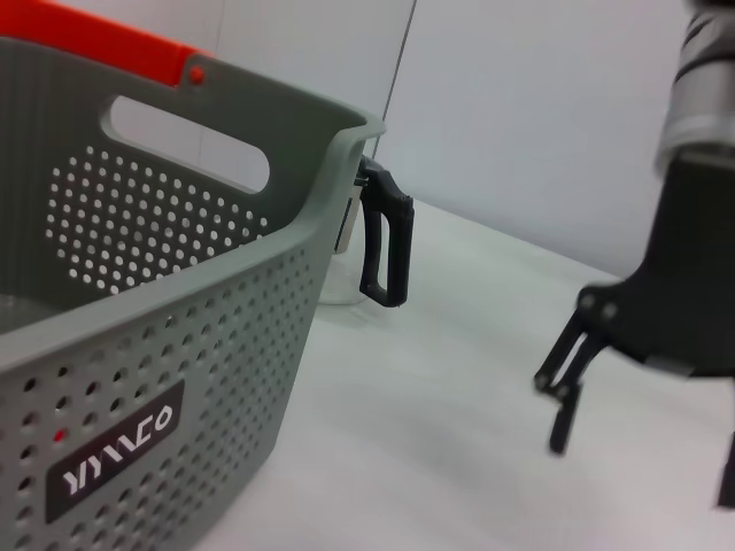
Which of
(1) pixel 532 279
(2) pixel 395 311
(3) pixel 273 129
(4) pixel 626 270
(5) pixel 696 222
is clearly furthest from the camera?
(4) pixel 626 270

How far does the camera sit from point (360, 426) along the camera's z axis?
44.1 cm

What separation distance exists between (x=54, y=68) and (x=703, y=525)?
0.477 meters

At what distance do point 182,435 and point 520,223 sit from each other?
748mm

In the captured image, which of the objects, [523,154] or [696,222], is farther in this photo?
[523,154]

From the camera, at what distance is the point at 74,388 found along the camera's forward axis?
18.5 centimetres

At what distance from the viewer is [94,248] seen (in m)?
0.432

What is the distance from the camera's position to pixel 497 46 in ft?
2.873

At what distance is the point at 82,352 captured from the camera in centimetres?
18.0

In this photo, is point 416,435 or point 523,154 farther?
point 523,154

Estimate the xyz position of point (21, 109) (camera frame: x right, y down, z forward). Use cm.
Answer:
(-19.6, -9.9, 40.9)

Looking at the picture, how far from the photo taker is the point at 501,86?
88.9 cm

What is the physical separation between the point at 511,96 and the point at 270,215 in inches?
23.45

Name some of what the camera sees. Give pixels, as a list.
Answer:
- black handle (381, 246)

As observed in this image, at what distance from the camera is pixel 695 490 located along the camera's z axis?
18.67 inches

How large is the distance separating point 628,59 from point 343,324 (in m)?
0.514

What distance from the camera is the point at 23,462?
0.179m

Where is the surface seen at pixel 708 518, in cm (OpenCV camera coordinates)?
(22.1, 15.2, 44.8)
